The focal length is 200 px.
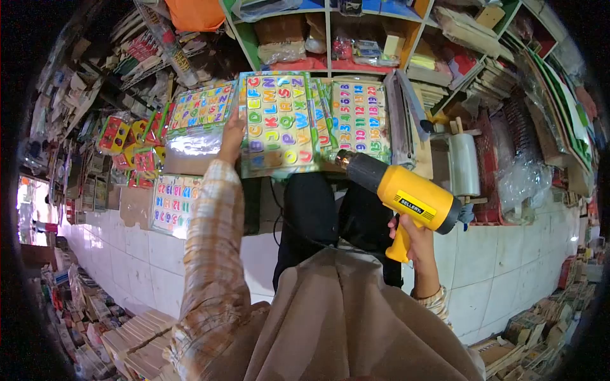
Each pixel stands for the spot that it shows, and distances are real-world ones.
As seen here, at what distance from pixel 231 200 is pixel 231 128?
0.169m

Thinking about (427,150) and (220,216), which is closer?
(220,216)

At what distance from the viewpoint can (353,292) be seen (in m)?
0.324

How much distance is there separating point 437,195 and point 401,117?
412mm

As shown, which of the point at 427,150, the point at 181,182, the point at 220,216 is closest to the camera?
the point at 220,216

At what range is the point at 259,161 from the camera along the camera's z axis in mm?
469

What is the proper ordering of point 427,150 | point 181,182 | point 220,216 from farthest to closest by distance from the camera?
1. point 427,150
2. point 181,182
3. point 220,216

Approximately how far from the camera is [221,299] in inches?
8.55

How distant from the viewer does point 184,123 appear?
1.996 feet

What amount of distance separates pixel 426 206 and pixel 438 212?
0.94 inches

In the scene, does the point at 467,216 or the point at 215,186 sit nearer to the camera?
the point at 215,186

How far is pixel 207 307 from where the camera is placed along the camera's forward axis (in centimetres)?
18.5

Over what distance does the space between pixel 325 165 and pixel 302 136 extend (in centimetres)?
10.1

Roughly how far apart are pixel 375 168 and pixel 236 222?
302mm

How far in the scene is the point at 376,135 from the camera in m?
0.627

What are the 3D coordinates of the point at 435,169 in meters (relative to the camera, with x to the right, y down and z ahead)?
(1.174, -0.215, 1.618)

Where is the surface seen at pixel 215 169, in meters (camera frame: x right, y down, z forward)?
(-0.206, -0.047, 0.370)

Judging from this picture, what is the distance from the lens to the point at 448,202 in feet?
0.839

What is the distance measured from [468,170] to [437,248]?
0.479 meters

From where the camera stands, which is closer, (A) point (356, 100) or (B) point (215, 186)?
(B) point (215, 186)

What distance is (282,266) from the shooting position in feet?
1.750

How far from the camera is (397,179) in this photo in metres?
0.292

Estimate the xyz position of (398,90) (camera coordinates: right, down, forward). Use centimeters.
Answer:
(29.9, -36.0, 58.0)
